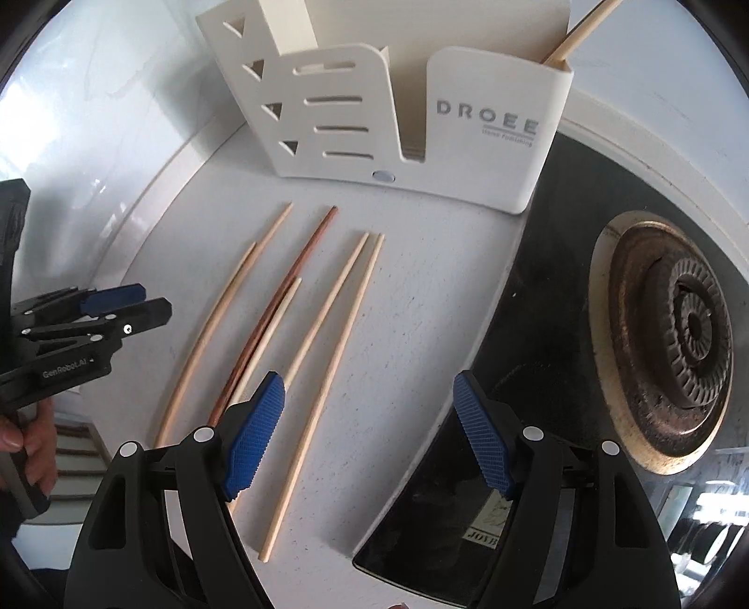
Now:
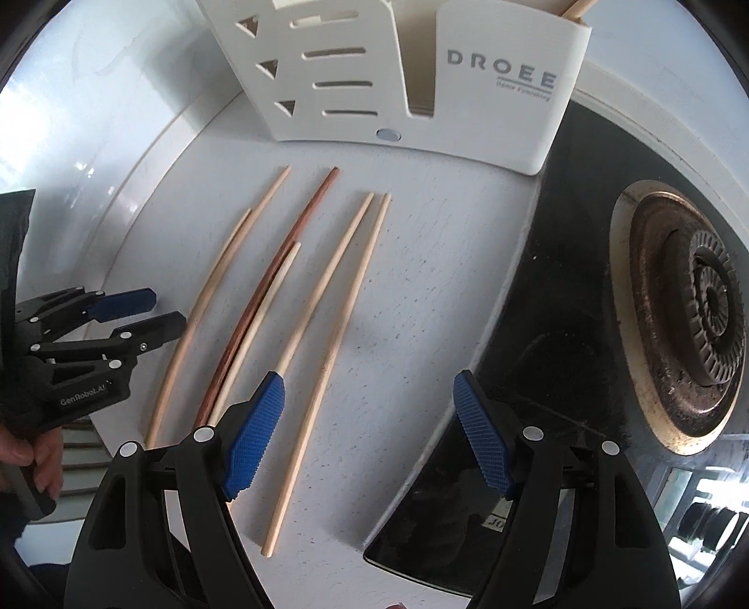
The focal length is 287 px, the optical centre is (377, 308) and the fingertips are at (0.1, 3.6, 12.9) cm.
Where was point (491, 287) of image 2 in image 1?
[474, 321]
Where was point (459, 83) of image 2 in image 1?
[448, 131]
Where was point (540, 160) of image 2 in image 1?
[525, 200]
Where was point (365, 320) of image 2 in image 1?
[358, 351]
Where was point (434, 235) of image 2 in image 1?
[423, 273]
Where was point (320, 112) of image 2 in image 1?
[321, 153]
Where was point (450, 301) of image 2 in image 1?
[436, 335]
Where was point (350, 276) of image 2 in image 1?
[346, 310]
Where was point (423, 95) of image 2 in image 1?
[415, 141]
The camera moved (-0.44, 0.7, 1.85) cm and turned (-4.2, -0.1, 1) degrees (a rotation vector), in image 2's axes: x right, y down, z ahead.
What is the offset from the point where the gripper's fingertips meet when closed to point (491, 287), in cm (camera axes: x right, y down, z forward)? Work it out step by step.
In image 1: (474, 321)
Lens distortion: too large to triangulate
Depth by eye ≈ 15.2 cm
Right of the camera ≈ 6.4 cm
Down from the camera ≈ -1.2 cm
Offset = (right, down, depth) − fingertips = (6.4, -1.2, 15.2) − (0.1, 3.6, 12.9) = (6.3, -4.8, 2.3) cm
If I closed now, would that point be between the fingertips? no
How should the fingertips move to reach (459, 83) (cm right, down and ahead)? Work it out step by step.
In image 1: (448, 131)
Lens distortion: too large to triangulate
Depth by eye ≈ 11.4 cm
Right of the camera ≈ 4.4 cm
Down from the camera ≈ -12.1 cm
Offset = (right, down, depth) − fingertips = (4.4, -12.1, 11.4) − (0.1, 3.6, 12.9) = (4.3, -15.7, -1.5) cm
If I closed now, would that point be between the fingertips? no
